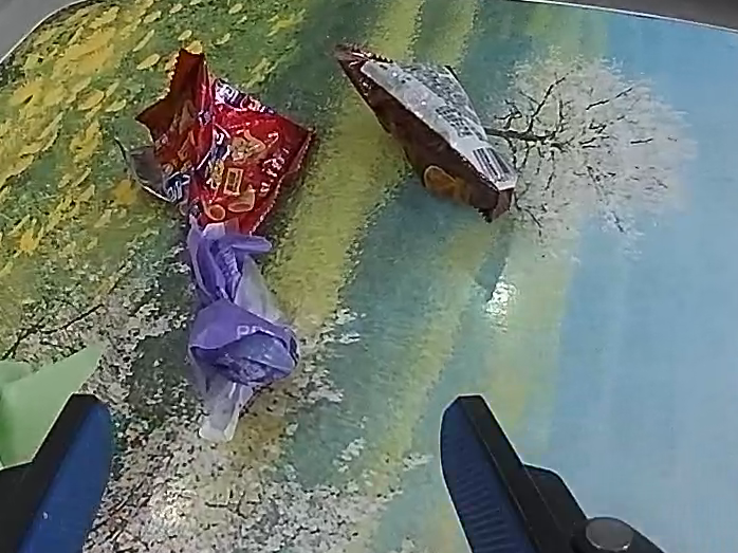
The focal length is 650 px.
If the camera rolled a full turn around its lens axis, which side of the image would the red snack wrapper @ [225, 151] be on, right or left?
left
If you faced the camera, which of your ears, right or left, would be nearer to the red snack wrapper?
right
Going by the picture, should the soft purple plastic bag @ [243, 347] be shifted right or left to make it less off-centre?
right
